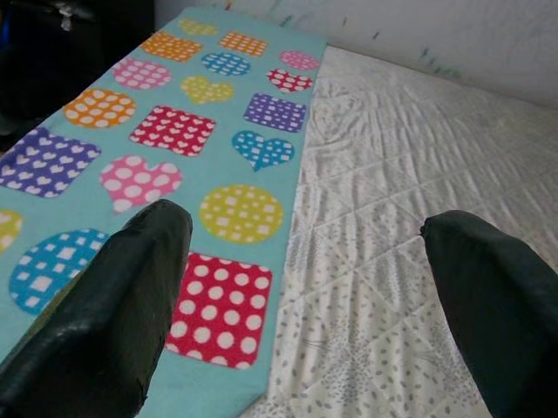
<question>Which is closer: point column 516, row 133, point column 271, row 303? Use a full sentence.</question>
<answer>In this photo, of point column 516, row 133 and point column 271, row 303, the one closer to the camera is point column 271, row 303.</answer>
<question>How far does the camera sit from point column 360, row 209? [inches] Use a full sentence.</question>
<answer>Measured from the camera, point column 360, row 209 is 25.3 inches away.</answer>
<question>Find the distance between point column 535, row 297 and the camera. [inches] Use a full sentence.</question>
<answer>The picture puts point column 535, row 297 at a depth of 2.4 inches.</answer>
